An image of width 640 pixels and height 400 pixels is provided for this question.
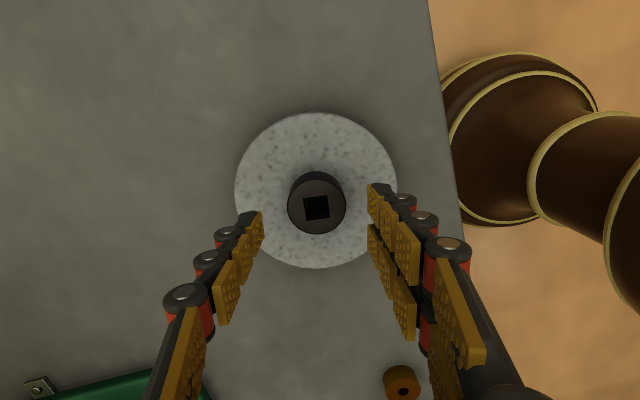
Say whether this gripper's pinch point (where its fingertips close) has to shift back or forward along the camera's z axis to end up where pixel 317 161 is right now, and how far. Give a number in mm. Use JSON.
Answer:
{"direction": "forward", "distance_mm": 51}

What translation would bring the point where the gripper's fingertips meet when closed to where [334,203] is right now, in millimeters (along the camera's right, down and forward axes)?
(13, -17, 39)

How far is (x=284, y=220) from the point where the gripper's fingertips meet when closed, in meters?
0.071

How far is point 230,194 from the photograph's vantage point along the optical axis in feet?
0.823

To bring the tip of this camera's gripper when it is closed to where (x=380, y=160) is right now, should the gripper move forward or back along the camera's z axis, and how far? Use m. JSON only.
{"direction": "forward", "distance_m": 0.052}

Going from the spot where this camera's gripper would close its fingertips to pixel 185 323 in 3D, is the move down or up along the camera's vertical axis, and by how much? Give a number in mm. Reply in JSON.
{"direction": "down", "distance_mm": 19}

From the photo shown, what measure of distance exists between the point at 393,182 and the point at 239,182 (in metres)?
0.115

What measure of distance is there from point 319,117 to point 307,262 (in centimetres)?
11.5

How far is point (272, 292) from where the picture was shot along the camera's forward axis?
28.3 centimetres

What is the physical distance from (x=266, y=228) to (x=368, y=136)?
0.343 ft

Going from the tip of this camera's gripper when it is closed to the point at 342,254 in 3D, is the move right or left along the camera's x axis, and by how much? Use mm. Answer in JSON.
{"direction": "right", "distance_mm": 21}

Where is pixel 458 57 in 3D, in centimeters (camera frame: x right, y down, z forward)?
(44.1, -45.4, 95.6)

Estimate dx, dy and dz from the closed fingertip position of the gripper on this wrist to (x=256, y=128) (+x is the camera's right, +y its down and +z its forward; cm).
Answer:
(-4.7, -7.5, 6.6)

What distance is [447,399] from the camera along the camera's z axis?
79mm

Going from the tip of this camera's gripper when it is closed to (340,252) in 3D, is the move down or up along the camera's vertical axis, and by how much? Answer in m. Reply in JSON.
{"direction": "down", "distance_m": 0.023}

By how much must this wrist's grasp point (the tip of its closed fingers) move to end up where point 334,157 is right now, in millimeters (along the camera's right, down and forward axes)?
(13, -50, 51)

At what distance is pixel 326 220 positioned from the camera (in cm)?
21.1

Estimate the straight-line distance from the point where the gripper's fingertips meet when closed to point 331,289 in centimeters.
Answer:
13.3

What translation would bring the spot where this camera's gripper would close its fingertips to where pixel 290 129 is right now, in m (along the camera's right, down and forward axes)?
(-0.018, -0.069, 0.044)

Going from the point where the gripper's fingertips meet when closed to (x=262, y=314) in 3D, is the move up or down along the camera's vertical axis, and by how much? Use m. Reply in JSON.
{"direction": "down", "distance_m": 0.092}
